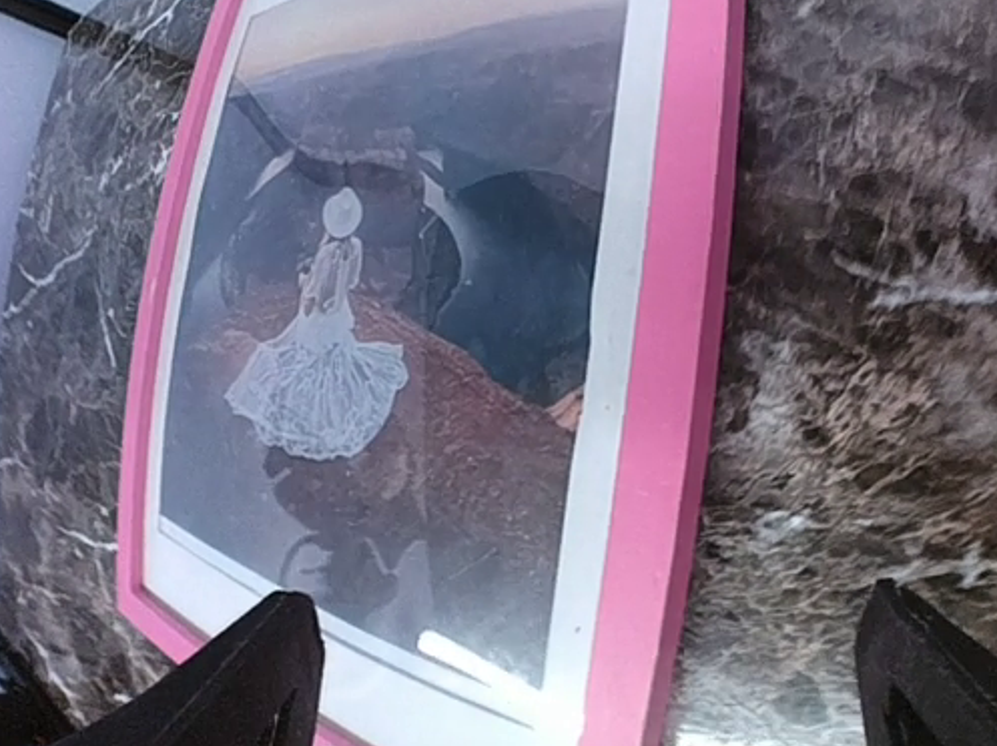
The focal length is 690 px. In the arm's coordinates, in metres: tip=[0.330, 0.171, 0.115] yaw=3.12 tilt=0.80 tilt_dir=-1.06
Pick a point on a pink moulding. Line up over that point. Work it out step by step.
Pink moulding: pixel (691, 211)
Where the gripper would land: (758, 538)
Error right in the picture ≈ -0.014 m
Error up in the picture ≈ 0.096 m
Picture right, in the arm's axes = (cos(yaw), sin(yaw)) = (cos(3.12), sin(3.12)) = (-1.000, 0.022)
Picture up, in the arm's axes = (-sin(yaw), cos(yaw)) = (-0.022, -1.000)
Move = error right × picture right + error up × picture up = -0.014 × (-1.000, 0.022) + 0.096 × (-0.022, -1.000) = (0.012, -0.096) m
Target = tip + move = (0.330, 0.171) + (0.012, -0.096) = (0.342, 0.075) m
Distance to move = √(0.012² + (-0.096)²) = 0.097 m
Lined up before moving (within 0.02 m)? 0.097 ≥ 0.02, so no
